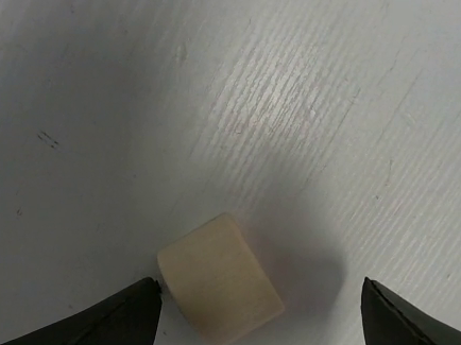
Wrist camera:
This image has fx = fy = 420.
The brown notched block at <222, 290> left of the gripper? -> yes
